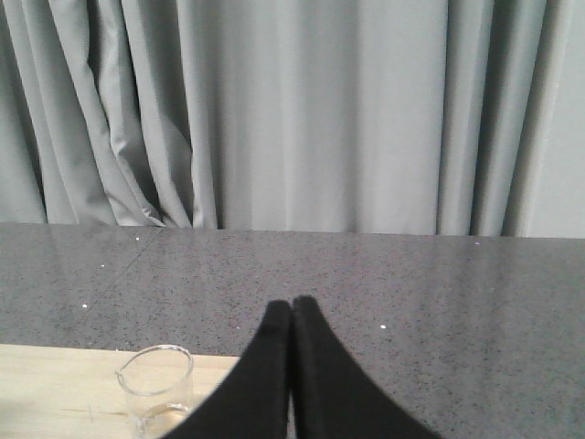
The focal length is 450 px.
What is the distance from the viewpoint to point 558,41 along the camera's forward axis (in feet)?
1.91

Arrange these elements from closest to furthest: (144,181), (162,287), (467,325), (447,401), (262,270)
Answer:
(447,401) < (467,325) < (162,287) < (262,270) < (144,181)

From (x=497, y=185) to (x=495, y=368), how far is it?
0.32 meters

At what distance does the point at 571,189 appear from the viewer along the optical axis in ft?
2.13

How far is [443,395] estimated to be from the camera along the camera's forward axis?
385 mm

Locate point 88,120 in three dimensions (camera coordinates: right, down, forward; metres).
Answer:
(-0.303, -0.130, 0.657)

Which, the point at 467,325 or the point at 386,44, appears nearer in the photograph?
the point at 467,325

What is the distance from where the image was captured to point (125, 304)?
52.2 centimetres

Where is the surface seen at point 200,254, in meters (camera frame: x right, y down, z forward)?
(-0.136, 0.064, 0.638)

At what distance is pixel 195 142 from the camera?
0.67 meters

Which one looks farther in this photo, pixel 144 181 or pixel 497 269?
pixel 144 181

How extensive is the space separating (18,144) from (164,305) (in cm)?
40.3

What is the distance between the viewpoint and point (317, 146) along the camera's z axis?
2.171ft

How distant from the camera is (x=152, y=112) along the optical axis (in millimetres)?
642

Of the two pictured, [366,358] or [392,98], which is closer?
[366,358]

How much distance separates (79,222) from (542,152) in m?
0.72

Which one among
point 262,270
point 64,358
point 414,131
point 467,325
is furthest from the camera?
point 414,131

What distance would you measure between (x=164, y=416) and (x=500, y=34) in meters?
0.59

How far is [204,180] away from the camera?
2.261ft

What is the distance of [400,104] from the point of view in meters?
0.63

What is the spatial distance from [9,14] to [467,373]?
72.4 centimetres

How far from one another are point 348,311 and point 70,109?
0.50 meters

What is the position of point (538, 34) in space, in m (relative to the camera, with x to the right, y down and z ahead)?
(0.316, -0.228, 0.587)
